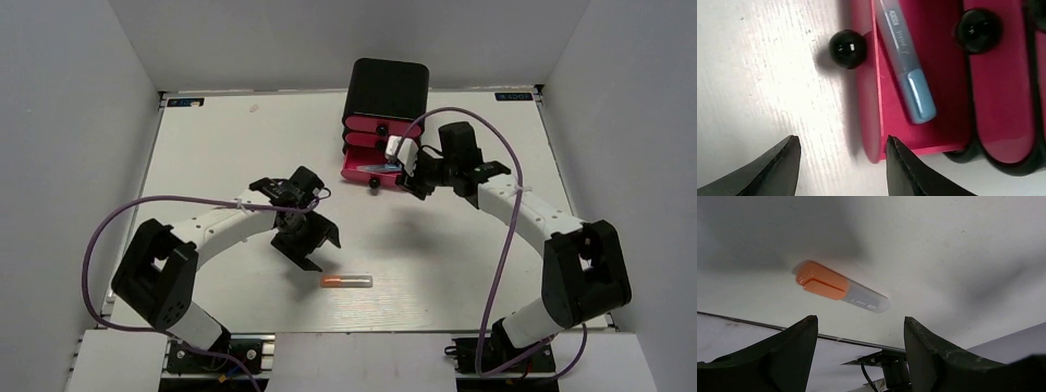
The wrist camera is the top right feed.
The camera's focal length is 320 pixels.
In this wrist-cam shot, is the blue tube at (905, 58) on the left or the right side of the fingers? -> right
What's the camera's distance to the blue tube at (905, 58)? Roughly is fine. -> around 0.26 meters
